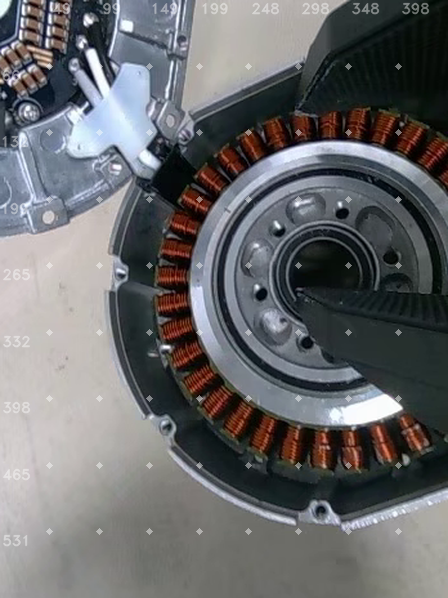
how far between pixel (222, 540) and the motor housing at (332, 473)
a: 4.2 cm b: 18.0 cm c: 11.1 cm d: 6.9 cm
a
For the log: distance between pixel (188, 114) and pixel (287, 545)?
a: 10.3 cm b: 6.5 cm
a
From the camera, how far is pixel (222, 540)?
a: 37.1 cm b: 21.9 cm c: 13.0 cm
c
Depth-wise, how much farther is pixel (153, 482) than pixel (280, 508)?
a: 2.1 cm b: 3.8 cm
b
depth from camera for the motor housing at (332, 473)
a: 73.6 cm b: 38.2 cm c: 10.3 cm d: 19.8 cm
c
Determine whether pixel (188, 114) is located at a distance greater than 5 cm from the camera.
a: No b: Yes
b
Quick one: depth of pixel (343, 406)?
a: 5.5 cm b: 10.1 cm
b
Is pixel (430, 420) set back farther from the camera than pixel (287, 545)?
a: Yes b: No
b
